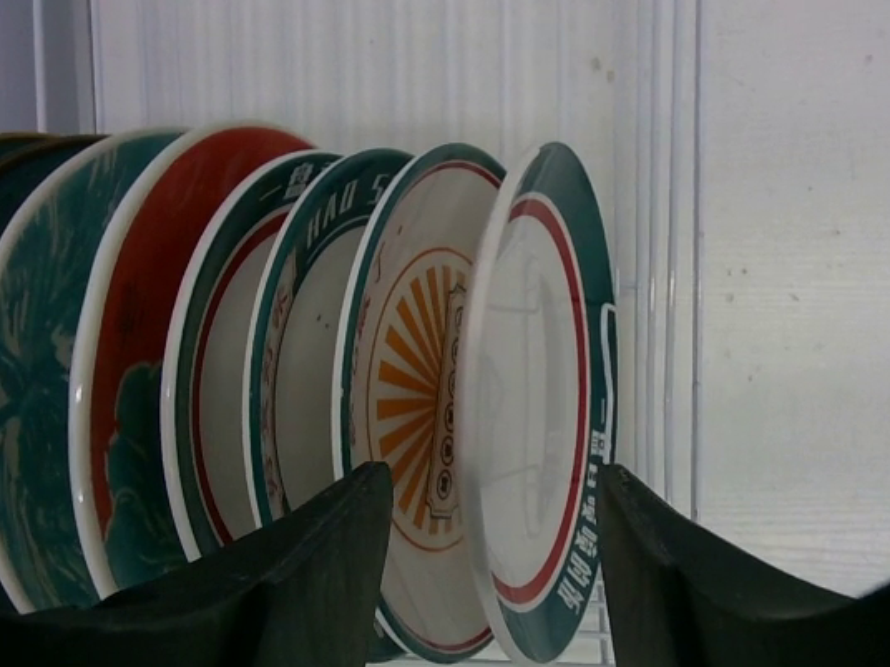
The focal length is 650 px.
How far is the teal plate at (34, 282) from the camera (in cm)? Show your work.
True size ≈ 13.1 cm
Opposite edges: (9, 598), (90, 147)
Size in pixels = √((90 − 9)² + (598 − 147)²) = 458 px
Depth = focal length × true size ÷ size in pixels = 650 × 13.1 ÷ 458 = 18.6 cm
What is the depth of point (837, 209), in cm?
34.3
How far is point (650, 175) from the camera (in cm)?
35.2
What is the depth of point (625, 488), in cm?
12.3
